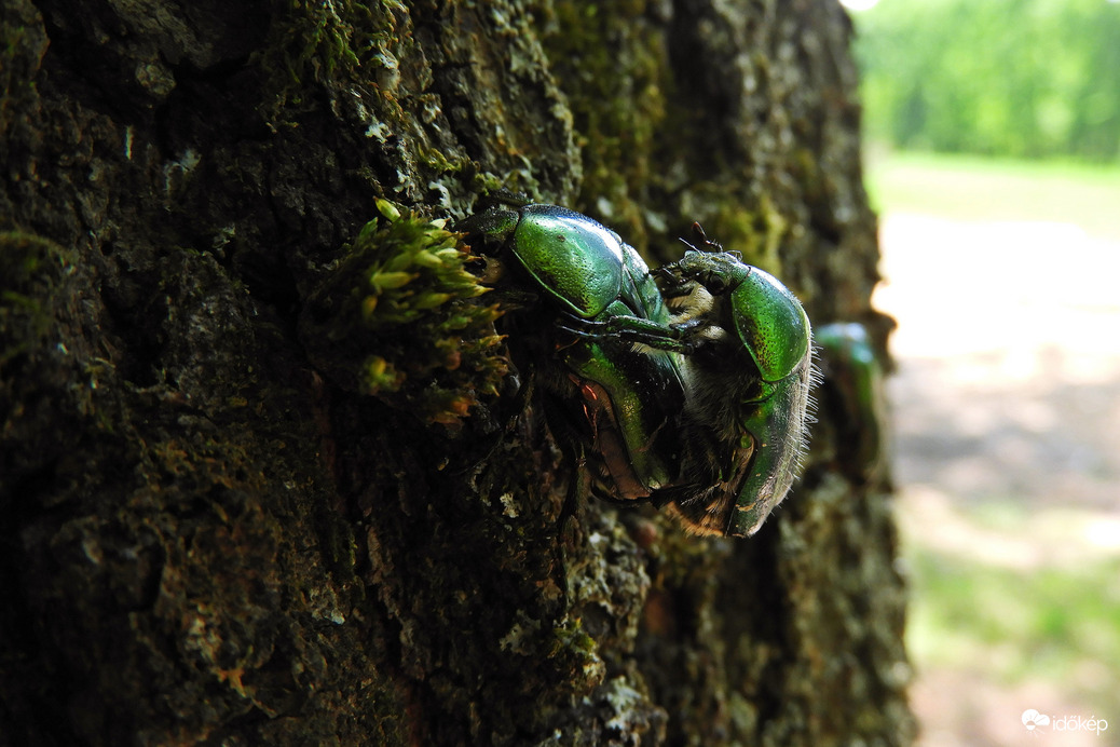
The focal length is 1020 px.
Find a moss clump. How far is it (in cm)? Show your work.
Location: (406, 321)
Endpoints: (354, 242), (468, 410)
Size in the image = sqrt((468 - 354)**2 + (410 - 242)**2) = 203 px
Actual size ~ 1.1 cm
Depth = focal length * actual size / size in the image = 1020 * 1.1 / 203 = 5.5 cm
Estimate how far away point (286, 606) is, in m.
0.057
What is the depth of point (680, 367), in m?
0.064
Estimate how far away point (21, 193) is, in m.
0.053
